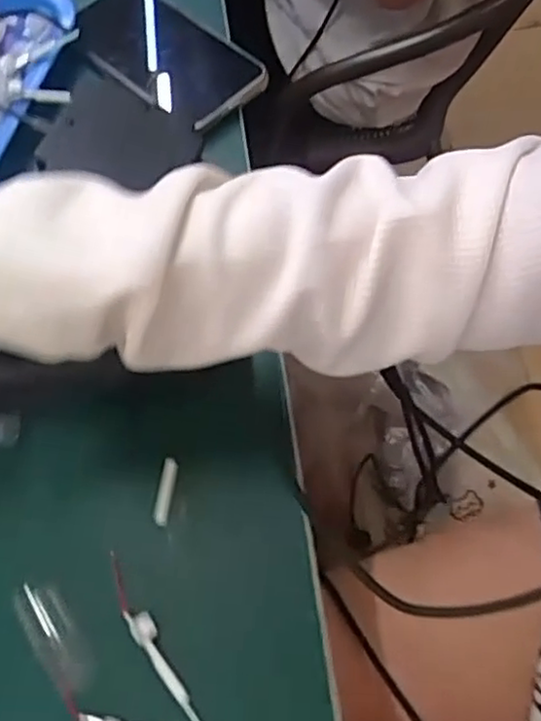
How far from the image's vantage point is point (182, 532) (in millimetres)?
359

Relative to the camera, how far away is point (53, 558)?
361mm

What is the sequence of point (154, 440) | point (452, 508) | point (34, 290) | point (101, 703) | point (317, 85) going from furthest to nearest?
point (452, 508) > point (317, 85) > point (154, 440) > point (101, 703) > point (34, 290)

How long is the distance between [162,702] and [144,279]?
0.20m

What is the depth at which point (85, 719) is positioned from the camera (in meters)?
0.33

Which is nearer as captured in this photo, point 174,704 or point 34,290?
point 34,290

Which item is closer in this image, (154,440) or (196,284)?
(196,284)

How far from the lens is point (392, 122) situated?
85.0cm

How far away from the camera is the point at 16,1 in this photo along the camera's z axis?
0.48 m

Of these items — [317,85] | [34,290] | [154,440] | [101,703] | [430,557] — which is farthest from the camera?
[317,85]

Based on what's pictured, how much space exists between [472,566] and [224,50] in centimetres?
41.6

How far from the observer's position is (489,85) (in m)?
1.57

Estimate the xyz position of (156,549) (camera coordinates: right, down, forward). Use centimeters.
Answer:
(-5.6, 9.0, 35.6)

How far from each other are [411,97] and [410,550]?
533 mm

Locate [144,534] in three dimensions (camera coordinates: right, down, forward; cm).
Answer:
(-6.2, 8.4, 36.0)

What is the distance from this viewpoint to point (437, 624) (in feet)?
1.70

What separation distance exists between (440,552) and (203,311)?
0.36m

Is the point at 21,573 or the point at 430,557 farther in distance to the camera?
the point at 430,557

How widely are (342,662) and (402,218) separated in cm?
34.9

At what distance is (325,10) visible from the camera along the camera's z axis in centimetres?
73.3

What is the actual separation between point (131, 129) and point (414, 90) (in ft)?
1.68

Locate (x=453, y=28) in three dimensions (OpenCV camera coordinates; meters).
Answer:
(0.172, -0.312, 0.604)

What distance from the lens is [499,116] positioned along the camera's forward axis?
162.9 cm
